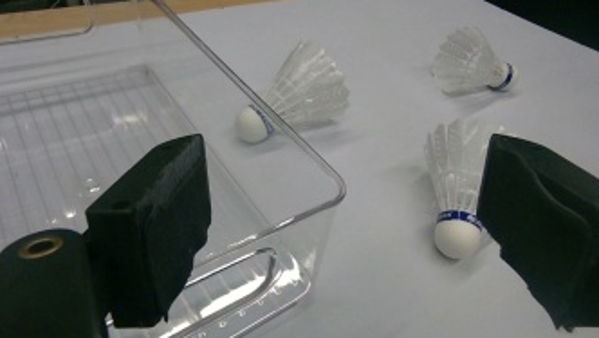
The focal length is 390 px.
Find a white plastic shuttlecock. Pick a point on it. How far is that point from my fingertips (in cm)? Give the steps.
Where the fingertips would meet: pixel (352, 182), depth ~ 11.2 cm
White plastic shuttlecock: pixel (457, 143), depth ~ 24.3 cm
Ahead = object depth - fingertip depth = 24.3 - 11.2 = 13.1 cm
Right of the fingertips ~ 7.7 cm
Down from the fingertips ~ -2.2 cm
Straight-line distance = sqrt(ahead**2 + right**2 + down**2) = sqrt(13.1**2 + 7.7**2 + (-2.2)**2) = 15.4 cm
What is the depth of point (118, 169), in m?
0.25
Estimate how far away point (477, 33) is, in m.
0.37
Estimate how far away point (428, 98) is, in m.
0.37
